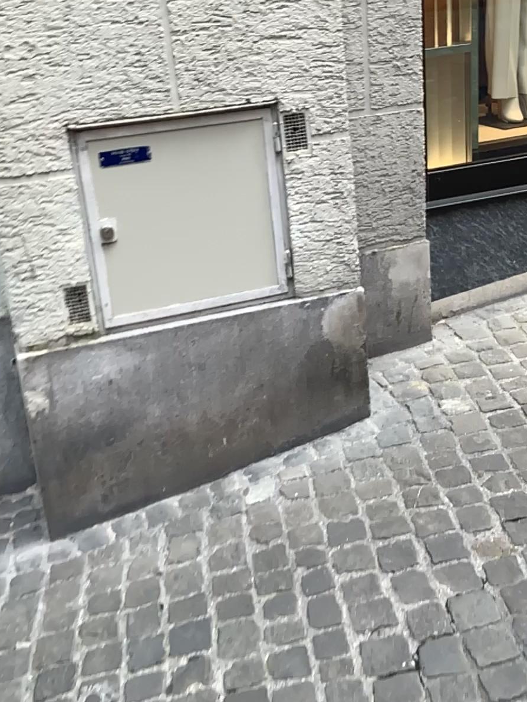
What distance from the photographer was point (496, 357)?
301cm

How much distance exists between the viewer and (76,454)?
102 inches

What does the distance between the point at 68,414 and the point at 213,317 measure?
0.46m

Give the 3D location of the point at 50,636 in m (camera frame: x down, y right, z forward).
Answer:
(0.66, -0.49, 2.27)

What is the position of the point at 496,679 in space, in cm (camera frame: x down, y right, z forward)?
(63, 45, 187)

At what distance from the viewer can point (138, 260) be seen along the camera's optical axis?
8.12ft

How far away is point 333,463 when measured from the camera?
2656mm

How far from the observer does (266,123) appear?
8.06 ft

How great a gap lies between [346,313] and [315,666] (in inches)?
40.3

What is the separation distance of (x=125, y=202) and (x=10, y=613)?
1046mm

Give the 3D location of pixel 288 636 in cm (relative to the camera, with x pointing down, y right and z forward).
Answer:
(61, 6, 210)

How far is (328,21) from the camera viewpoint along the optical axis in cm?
243

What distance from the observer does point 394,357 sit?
3.08m

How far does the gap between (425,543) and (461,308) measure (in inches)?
47.2

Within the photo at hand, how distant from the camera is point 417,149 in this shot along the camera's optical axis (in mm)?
2959

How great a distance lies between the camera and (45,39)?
2216 mm
